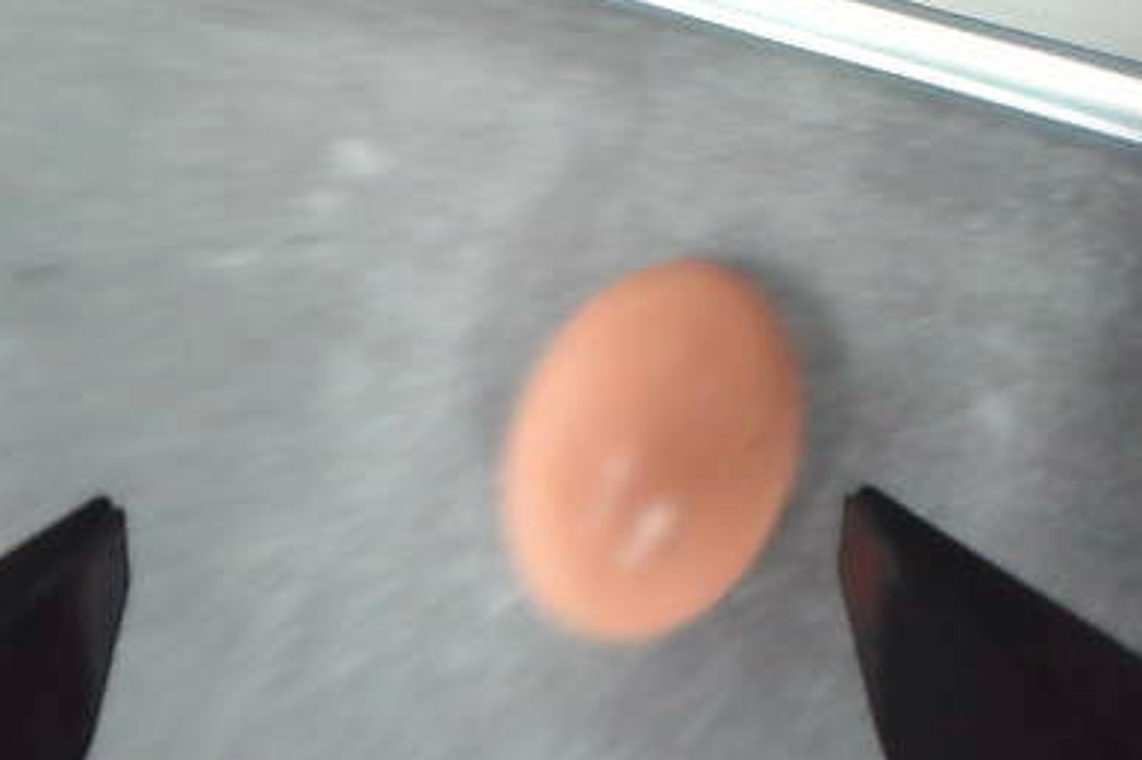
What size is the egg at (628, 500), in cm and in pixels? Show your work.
Actual size ≈ 5.9 cm
Edges: (566, 625), (741, 274)
Size in pixels = √((741 - 566)² + (625 - 274)²) = 392 px
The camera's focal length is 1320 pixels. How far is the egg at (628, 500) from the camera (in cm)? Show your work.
Depth = focal length · actual size / size in pixels = 1320 · 5.9 / 392 = 19.9 cm
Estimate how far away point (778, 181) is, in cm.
23.9
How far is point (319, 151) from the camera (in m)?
0.26
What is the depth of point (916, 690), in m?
0.10
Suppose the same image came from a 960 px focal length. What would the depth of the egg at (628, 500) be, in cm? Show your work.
Depth = focal length · actual size / size in pixels = 960 · 5.9 / 392 = 14.4 cm
